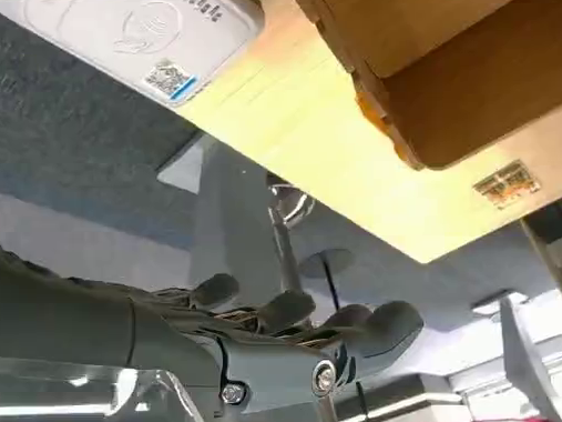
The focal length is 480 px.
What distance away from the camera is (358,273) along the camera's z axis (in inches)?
99.24

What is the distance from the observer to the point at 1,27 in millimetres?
1010

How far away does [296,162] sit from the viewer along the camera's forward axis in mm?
420

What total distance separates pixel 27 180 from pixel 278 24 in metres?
1.382

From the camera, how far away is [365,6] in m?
0.228

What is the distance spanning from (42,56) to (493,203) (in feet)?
3.349

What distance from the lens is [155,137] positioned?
1.397 meters

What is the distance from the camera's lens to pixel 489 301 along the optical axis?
335.5cm

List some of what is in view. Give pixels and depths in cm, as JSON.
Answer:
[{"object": "white sensor", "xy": [131, 10], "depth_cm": 24.0}]

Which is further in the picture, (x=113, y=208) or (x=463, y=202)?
(x=113, y=208)

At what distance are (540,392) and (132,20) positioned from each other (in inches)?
132.22

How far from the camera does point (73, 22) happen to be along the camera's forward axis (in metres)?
0.239

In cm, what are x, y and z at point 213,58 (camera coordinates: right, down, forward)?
(-3.9, -8.8, 27.5)

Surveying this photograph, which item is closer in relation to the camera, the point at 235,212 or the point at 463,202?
the point at 463,202

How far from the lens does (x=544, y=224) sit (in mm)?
2440

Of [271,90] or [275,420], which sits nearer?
[271,90]

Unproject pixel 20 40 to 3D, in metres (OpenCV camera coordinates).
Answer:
(-0.580, -0.379, 1.046)

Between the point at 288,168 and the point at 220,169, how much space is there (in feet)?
3.175
